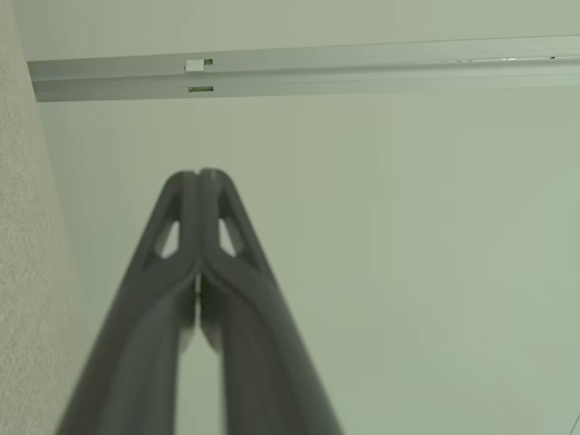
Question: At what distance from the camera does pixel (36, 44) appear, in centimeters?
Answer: 66.0

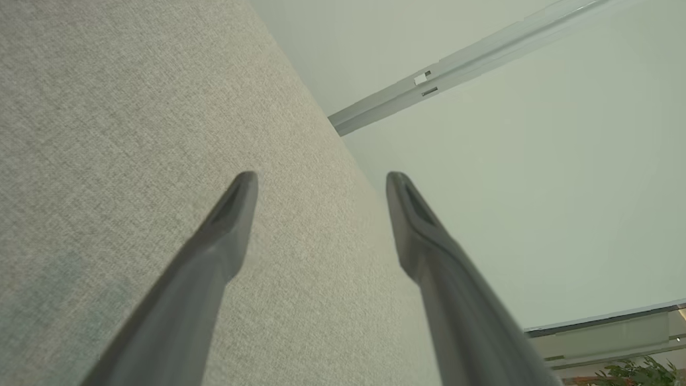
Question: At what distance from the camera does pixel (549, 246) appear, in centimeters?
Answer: 96.0

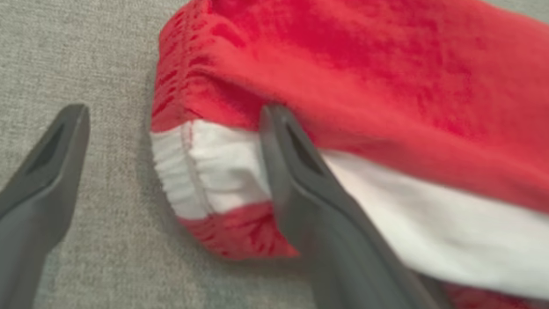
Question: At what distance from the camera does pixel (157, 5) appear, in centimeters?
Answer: 16.2

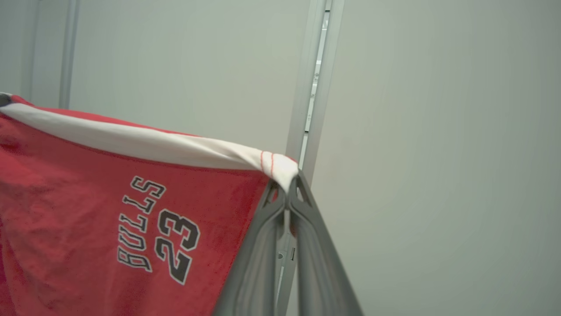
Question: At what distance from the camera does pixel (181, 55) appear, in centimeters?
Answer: 55.1

